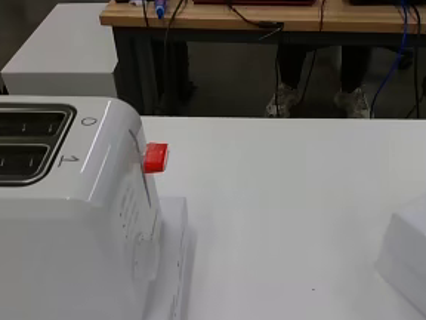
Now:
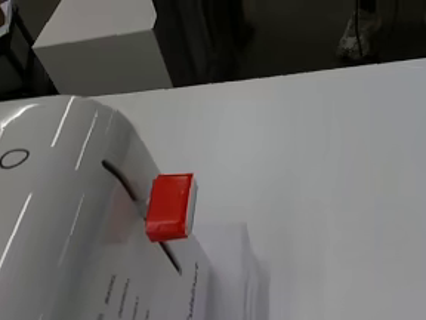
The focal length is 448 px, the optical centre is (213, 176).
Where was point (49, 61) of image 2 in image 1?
[13, 86]
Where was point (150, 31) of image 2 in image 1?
[110, 75]
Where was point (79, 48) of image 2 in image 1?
[43, 79]
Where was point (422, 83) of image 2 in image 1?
[305, 133]
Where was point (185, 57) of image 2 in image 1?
[137, 99]
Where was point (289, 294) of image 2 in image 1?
[207, 247]
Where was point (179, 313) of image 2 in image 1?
[148, 227]
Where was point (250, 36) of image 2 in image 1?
[192, 92]
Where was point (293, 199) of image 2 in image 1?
[216, 194]
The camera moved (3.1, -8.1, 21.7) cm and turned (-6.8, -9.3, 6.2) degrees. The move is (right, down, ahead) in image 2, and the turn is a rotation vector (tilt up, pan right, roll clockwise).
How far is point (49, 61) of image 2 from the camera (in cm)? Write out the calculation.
Same point in image 1: (13, 86)
Lens distortion: small
Without the rotation = (13, 86) rotated by (6.8, 9.3, -6.2) degrees = (80, 54)
Disparity in x = 80 - 49 = 31 px
Pixels from centre = 80 - 213 = -133 px
Depth = (focal length · move right - pixels from centre · move ahead) / disparity = (448 · 3.1 - (-133) · 21.7) / 31 = (1388.8 - (-2886.1)) / 31 = 4274.9 / 31 = 137.9 cm
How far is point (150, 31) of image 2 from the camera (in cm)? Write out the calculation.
Same point in image 1: (110, 75)
Lens distortion: small
Without the rotation = (110, 75) rotated by (6.8, 9.3, -6.2) degrees = (169, 29)
Disparity in x = 169 - 150 = 19 px
Pixels from centre = 169 - 213 = -44 px
Depth = (focal length · move right - pixels from centre · move ahead) / disparity = (448 · 3.1 - (-44) · 21.7) / 19 = (1388.8 - (-954.8)) / 19 = 2343.6 / 19 = 123.3 cm
